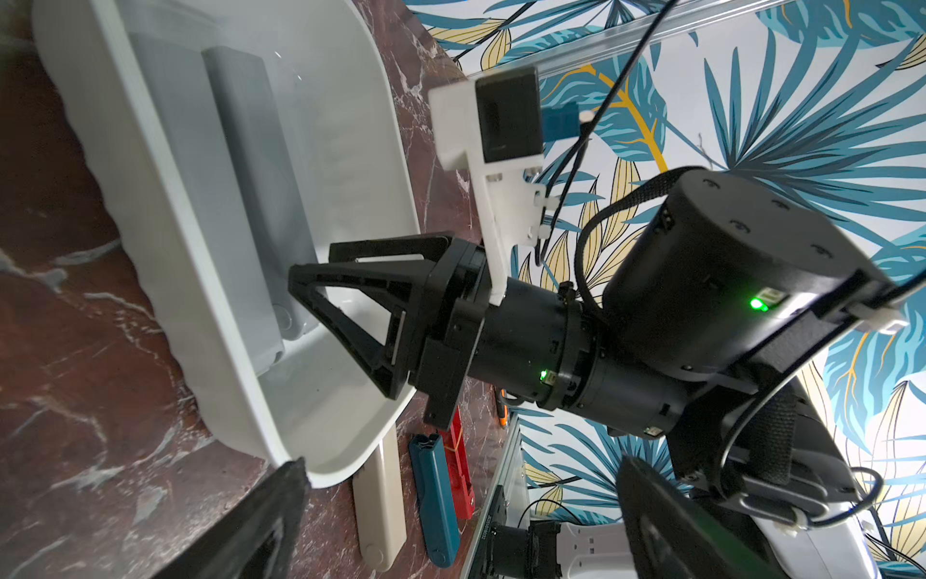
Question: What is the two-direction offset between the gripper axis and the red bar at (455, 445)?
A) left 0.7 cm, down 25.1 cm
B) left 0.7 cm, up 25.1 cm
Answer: A

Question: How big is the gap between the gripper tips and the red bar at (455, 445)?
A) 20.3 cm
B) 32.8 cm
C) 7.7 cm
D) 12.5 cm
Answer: B

